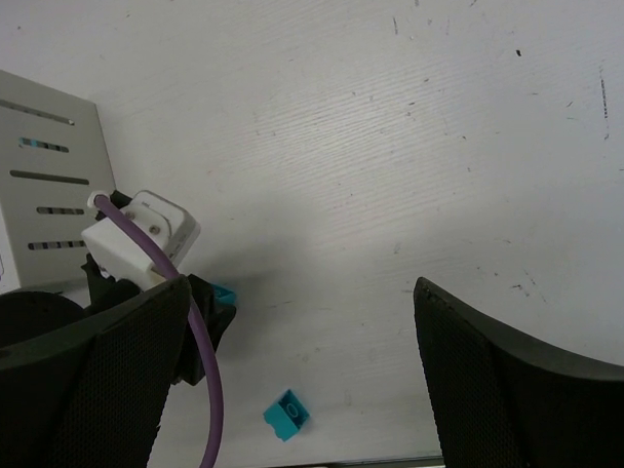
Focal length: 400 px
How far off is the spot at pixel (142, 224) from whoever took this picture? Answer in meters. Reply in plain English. I'd estimate 0.237 m.
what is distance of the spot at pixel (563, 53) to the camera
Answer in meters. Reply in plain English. Maybe 0.307 m.
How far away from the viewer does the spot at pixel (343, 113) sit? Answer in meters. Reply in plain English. The camera is 0.360 m from the spot at pixel (343, 113).
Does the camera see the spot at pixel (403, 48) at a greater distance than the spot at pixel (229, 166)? no
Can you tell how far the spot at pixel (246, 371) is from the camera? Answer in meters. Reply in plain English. 0.395 m from the camera.
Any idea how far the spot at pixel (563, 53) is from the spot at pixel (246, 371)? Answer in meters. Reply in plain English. Approximately 0.388 m.
